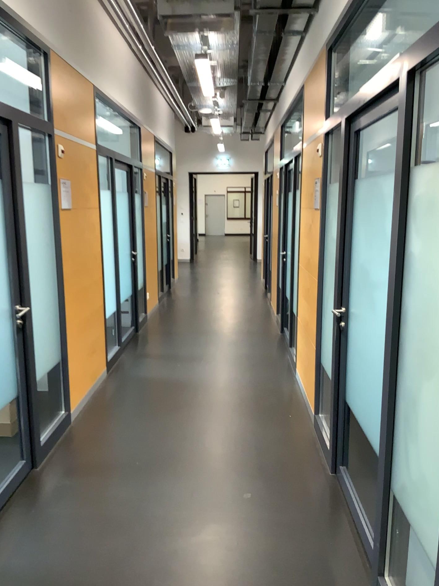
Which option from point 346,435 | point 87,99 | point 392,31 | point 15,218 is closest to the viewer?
point 15,218

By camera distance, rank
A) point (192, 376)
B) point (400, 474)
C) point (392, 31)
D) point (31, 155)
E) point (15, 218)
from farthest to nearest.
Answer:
point (192, 376)
point (392, 31)
point (31, 155)
point (15, 218)
point (400, 474)

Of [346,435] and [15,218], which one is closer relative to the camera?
[15,218]

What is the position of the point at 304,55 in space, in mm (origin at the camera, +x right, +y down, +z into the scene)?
(707, -1978, 4114)

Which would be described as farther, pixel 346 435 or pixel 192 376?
pixel 192 376

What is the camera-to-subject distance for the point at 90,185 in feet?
13.5

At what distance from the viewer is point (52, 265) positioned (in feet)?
11.1

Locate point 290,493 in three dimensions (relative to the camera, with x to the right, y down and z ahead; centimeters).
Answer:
(39, 111, 277)

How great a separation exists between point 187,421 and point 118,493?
0.99 metres

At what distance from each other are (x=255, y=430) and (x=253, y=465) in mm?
477

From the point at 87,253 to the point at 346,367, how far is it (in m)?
2.34

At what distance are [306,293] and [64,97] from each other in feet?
7.72

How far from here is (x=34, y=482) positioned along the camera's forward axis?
287 cm

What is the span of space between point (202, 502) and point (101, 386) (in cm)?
189

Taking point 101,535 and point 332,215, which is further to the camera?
point 332,215

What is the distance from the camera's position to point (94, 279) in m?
4.22

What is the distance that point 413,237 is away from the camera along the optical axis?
1.72 metres

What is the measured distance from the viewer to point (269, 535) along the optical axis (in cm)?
243

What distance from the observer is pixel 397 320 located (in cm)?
186

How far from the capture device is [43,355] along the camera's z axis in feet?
10.7

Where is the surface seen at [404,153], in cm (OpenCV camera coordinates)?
(65, -49, 174)

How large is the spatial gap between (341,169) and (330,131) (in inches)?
11.0

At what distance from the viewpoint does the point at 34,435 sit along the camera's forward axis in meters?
3.05
